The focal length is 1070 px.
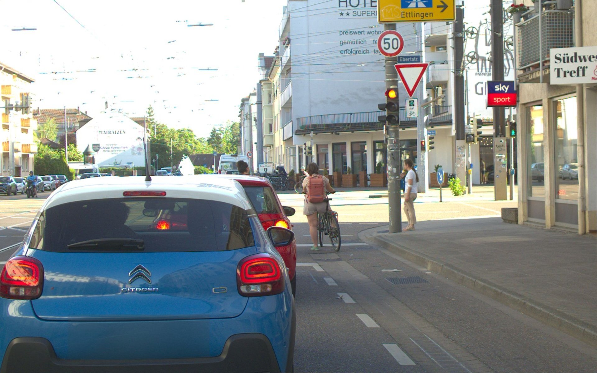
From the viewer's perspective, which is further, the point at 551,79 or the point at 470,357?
the point at 551,79

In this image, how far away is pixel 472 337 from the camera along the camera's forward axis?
31.8 feet

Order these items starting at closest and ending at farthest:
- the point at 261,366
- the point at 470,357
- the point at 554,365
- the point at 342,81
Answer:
the point at 261,366 → the point at 554,365 → the point at 470,357 → the point at 342,81

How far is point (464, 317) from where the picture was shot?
10.9 meters

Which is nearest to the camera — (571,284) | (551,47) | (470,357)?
(470,357)

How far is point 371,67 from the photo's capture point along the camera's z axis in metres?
74.1

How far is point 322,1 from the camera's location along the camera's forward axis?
73710mm

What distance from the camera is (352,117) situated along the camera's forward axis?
74.1 metres

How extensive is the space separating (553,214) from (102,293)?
57.1ft

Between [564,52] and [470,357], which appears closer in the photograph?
[470,357]

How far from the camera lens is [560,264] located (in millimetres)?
14474

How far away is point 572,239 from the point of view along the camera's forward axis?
18.7 meters

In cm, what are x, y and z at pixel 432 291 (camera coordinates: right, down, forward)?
(170, 135, 1329)

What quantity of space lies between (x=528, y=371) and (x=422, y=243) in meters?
11.6

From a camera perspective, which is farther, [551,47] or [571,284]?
[551,47]

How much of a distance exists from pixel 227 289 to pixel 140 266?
474 mm

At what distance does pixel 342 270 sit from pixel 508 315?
597 centimetres

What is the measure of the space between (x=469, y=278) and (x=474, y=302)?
1726 mm

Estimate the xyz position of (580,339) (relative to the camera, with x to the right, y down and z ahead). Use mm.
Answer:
(2460, 1354, 9246)

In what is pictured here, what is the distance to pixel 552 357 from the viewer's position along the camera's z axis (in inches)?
339

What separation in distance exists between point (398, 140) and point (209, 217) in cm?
6432

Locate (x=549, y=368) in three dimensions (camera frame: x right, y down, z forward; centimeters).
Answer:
(191, 140, 806)

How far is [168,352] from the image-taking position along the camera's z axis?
5.51m
